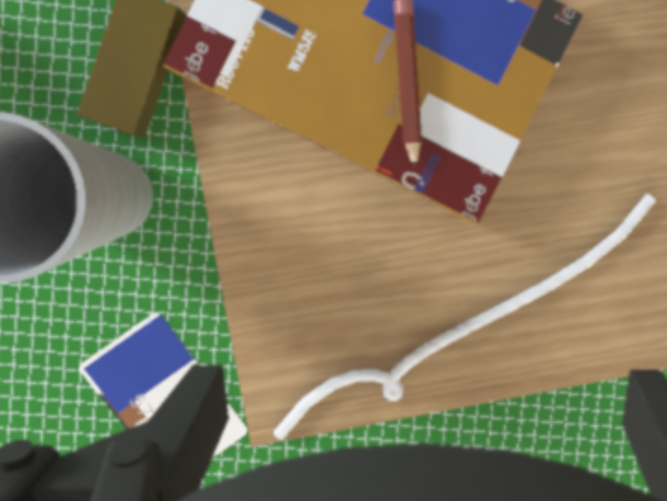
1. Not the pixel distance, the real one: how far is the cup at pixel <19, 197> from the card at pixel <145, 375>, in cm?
about 11.9 cm
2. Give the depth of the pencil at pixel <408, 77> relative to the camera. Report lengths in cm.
about 34.9 cm
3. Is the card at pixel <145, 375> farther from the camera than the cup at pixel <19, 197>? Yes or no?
yes
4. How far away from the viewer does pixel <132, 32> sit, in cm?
about 36.9 cm
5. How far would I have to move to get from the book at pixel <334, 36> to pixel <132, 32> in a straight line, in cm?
about 10.5 cm
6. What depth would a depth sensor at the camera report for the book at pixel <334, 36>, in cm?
about 35.8 cm
